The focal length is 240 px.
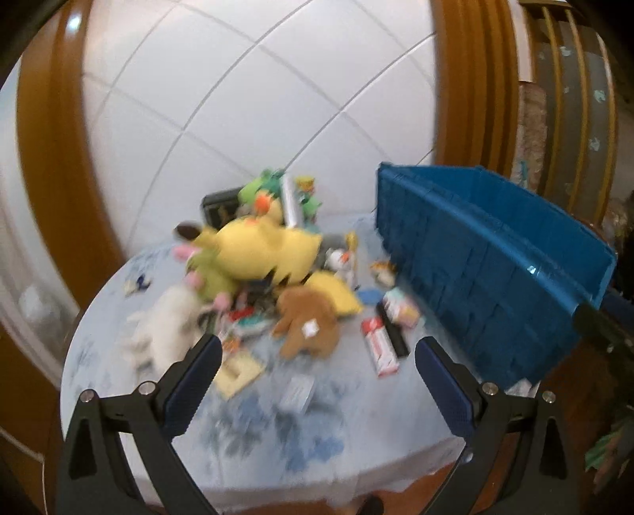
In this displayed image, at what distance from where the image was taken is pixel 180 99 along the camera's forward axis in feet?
2.003

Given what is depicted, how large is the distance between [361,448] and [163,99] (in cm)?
113.0

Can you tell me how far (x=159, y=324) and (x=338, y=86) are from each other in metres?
0.929

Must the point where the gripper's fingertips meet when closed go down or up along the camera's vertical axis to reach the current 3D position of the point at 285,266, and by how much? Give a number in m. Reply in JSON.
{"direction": "up", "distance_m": 0.038}

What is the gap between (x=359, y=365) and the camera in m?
0.447

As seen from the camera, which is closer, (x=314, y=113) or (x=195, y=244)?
(x=195, y=244)

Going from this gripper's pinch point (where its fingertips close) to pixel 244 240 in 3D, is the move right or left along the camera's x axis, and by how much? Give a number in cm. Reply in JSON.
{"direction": "left", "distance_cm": 13.4}

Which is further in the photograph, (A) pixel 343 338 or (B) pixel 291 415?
(A) pixel 343 338

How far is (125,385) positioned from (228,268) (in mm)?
385

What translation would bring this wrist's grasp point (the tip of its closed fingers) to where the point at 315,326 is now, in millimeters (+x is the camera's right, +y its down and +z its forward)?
(-2, 63, 272)

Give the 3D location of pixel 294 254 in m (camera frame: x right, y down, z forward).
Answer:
(-0.042, -0.026, 0.466)

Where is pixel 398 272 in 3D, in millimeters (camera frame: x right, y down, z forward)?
(234, 13, 668)

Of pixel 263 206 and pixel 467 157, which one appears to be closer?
pixel 263 206

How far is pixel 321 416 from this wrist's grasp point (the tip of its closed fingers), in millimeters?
324

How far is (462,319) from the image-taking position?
0.378 metres

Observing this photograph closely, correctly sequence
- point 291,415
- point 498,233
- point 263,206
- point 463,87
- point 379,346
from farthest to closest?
1. point 463,87
2. point 263,206
3. point 379,346
4. point 291,415
5. point 498,233

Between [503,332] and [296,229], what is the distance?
419 millimetres

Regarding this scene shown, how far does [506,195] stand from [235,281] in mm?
785

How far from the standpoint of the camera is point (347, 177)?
3.064 ft

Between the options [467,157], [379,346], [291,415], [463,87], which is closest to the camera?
[291,415]

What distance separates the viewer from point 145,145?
66.4 cm

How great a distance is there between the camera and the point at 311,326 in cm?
39.9

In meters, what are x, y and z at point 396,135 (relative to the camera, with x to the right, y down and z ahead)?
(0.330, -0.546, 0.862)

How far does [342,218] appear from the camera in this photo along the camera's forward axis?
3.202 feet

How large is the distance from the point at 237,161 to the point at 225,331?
626mm

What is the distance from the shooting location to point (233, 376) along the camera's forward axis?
42.4 centimetres

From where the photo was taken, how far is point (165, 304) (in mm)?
461
